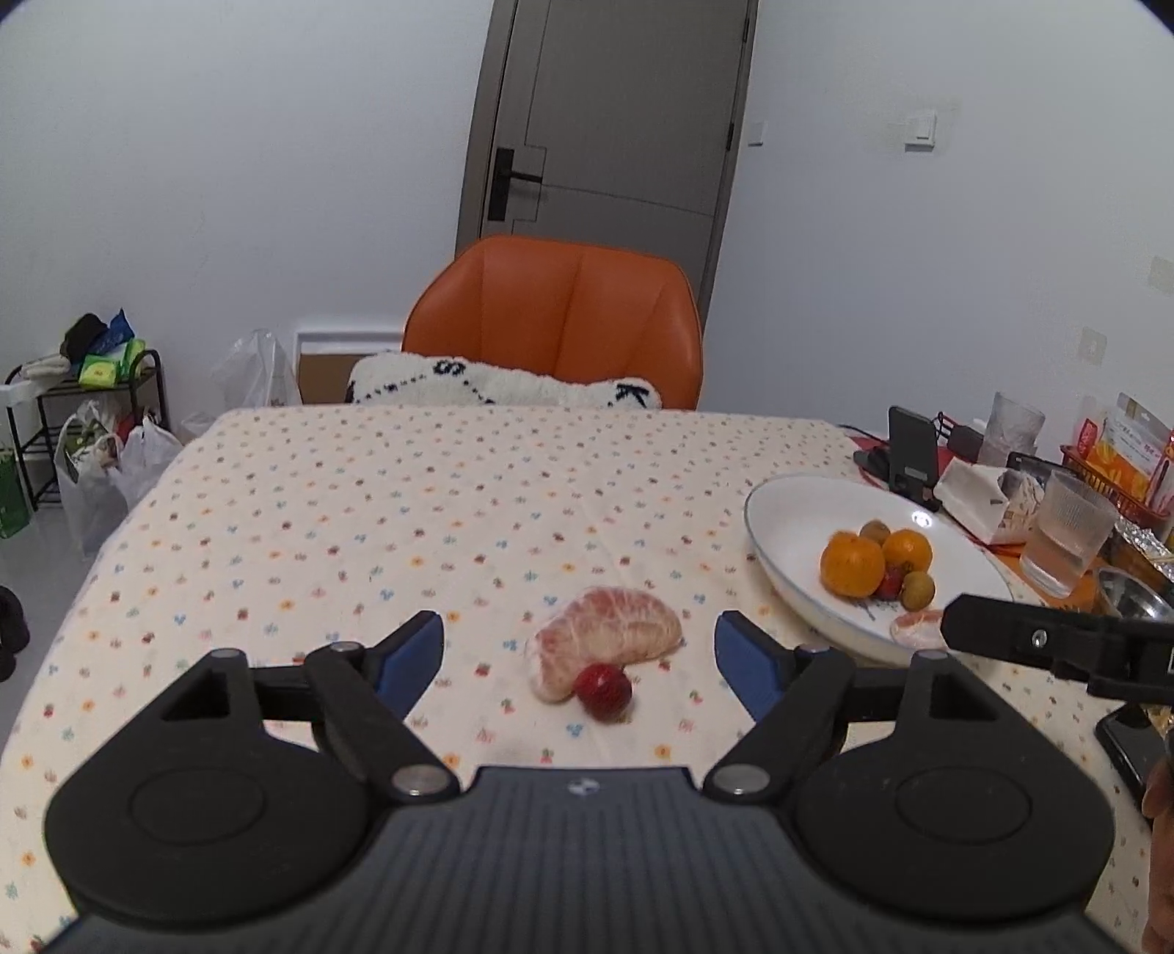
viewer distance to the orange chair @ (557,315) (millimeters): 863
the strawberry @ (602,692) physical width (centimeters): 2
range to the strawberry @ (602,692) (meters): 0.22
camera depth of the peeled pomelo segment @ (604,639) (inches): 10
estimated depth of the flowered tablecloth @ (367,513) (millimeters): 339
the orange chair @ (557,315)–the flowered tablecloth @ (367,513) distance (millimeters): 612
